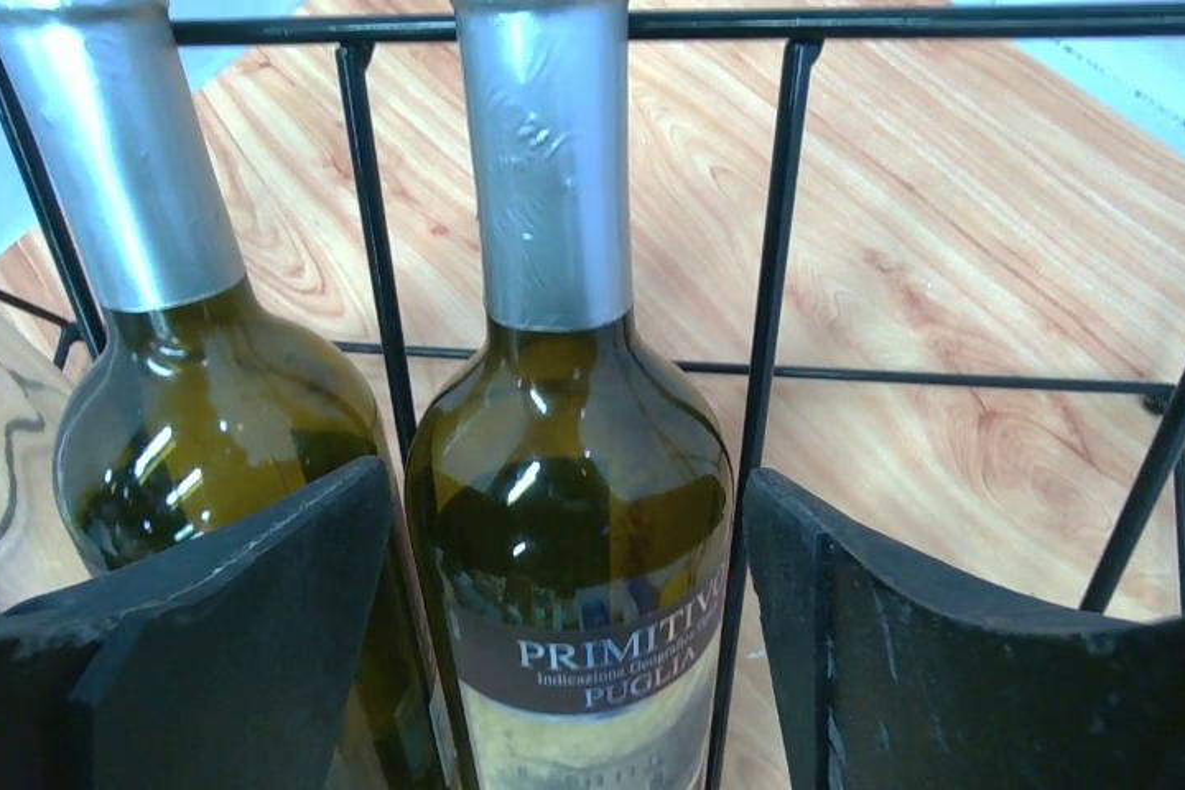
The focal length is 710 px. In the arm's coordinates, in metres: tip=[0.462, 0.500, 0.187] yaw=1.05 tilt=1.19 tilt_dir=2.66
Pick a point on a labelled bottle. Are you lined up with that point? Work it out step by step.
Labelled bottle: at (566, 468)
Spot straight below the gripper: (563, 476)
Gap right in the picture ≈ 0.003 m
Gap up in the picture ≈ -0.002 m
Picture right, in the arm's axes = (cos(yaw), sin(yaw)) = (cos(1.05), sin(1.05)) = (0.498, 0.867)
Picture up, in the arm's axes = (-sin(yaw), cos(yaw)) = (-0.867, 0.498)
Move = gap right · picture right + gap up · picture up = 0.003 · (0.498, 0.867) + (-0.002) · (-0.867, 0.498) = (0.003, 0.002) m
New position = tip + move = (0.462, 0.500) + (0.003, 0.002) = (0.465, 0.502) m
Distance to move = √(0.003² + 0.002²) = 0.004 m
Lined up (within 0.02 m)? 0.004 < 0.02, so yes
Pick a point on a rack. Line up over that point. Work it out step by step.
Rack: at (1167, 460)
Spot straight below the gripper: (563, 476)
Gap right in the picture ≈ 0.126 m
Gap up in the picture ≈ 0.002 m
Picture right, in the arm's axes = (cos(yaw), sin(yaw)) = (cos(1.05), sin(1.05)) = (0.498, 0.867)
Picture up, in the arm's axes = (-sin(yaw), cos(yaw)) = (-0.867, 0.498)
Move = gap right · picture right + gap up · picture up = 0.126 · (0.498, 0.867) + 0.002 · (-0.867, 0.498) = (0.061, 0.110) m
New position = tip + move = (0.462, 0.500) + (0.061, 0.110) = (0.523, 0.610) m
Distance to move = √(0.061² + 0.110²) = 0.126 m
Lined up to begin with (within 0.02 m)? 0.126 ≥ 0.02, so no
